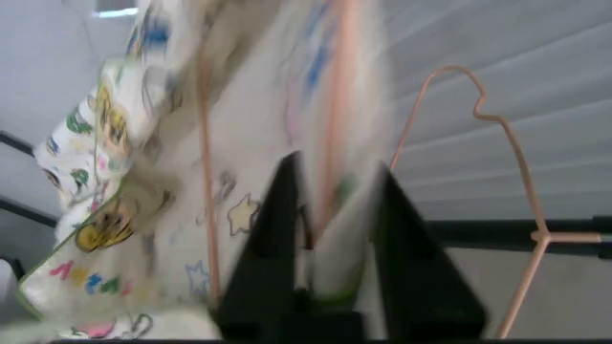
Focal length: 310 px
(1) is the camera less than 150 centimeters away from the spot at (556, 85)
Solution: yes
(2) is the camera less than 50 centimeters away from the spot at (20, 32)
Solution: no
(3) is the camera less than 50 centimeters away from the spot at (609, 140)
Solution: no
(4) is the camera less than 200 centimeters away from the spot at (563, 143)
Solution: yes
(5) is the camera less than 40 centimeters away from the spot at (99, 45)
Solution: no
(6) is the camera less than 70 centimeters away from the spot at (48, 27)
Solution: no
